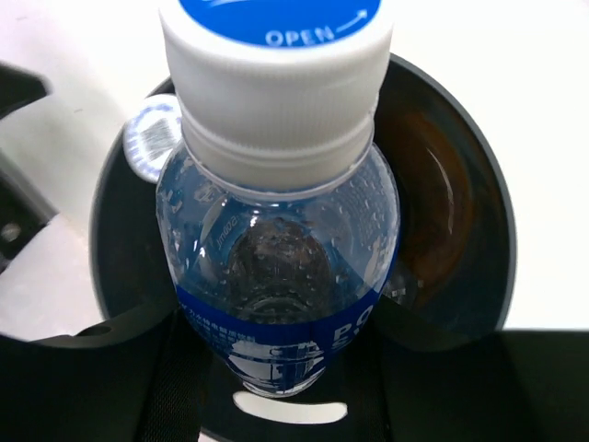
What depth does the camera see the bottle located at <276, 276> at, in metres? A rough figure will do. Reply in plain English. The z-distance from the camera to the bottle located at <276, 276> is 0.07 m.
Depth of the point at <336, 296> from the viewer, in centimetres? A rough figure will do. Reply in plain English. From where the picture was taken, the point at <336, 296> is about 7 cm away.
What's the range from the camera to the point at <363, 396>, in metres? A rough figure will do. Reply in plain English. The point at <363, 396> lies at roughly 0.08 m from the camera.
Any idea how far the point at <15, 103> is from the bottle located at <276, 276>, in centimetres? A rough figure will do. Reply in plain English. The Euclidean distance from the point at <15, 103> to the bottle located at <276, 276> measures 28 cm.
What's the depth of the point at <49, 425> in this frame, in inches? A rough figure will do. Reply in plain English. From the viewpoint of this photo, the point at <49, 425> is 2 in away.
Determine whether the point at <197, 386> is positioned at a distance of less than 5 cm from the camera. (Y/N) N.
